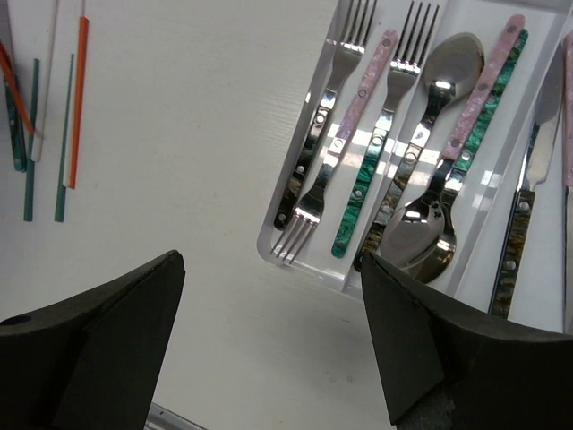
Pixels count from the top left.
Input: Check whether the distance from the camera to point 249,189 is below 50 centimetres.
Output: yes
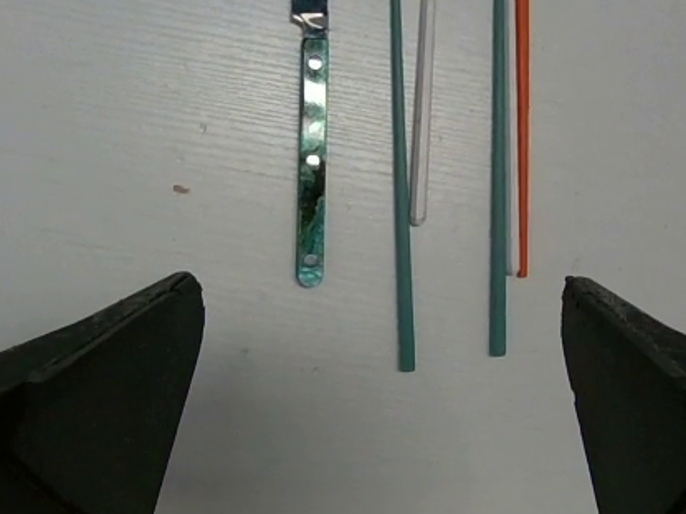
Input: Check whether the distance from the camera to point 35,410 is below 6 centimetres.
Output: no
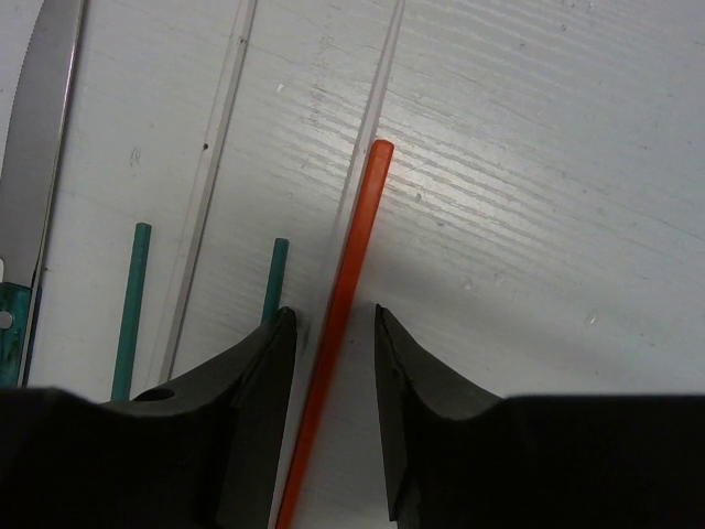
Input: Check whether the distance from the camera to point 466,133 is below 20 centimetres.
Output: yes
